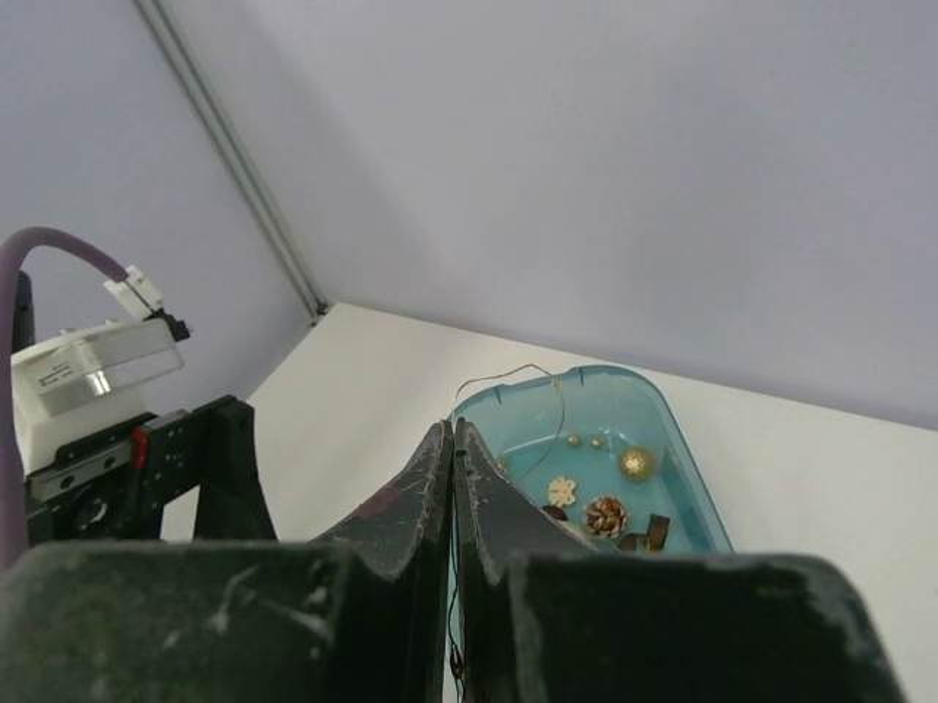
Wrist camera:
How broad is the small pine cone at (607, 519)?
A: 6.5 centimeters
B: 4.2 centimeters
C: 2.7 centimeters
=> B: 4.2 centimeters
What's the depth of the teal tray at (613, 406) in this frame?
A: 66.4 centimeters
B: 41.5 centimeters
=> A: 66.4 centimeters
